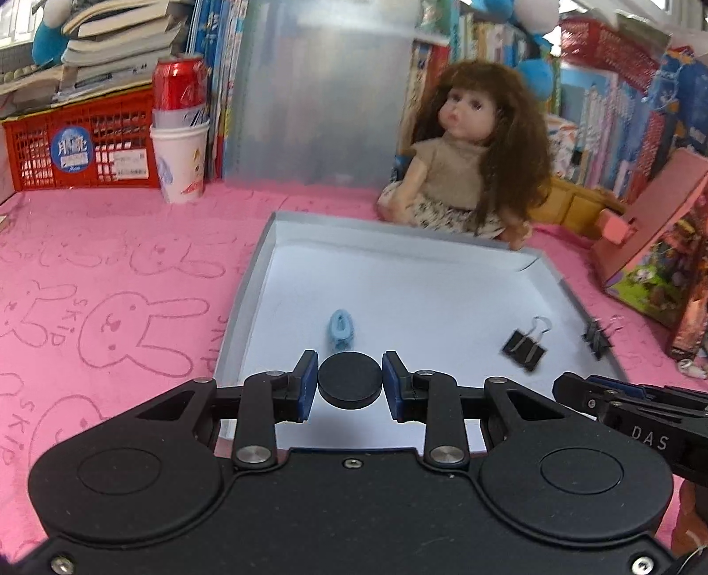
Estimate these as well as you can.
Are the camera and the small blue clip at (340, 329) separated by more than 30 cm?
nope

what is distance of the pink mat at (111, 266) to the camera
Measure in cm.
roughly 24.9 cm

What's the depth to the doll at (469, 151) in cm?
roughly 34.2 cm

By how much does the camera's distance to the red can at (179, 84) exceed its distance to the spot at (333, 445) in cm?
roughly 10.3 cm

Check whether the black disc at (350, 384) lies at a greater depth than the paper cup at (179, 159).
nope

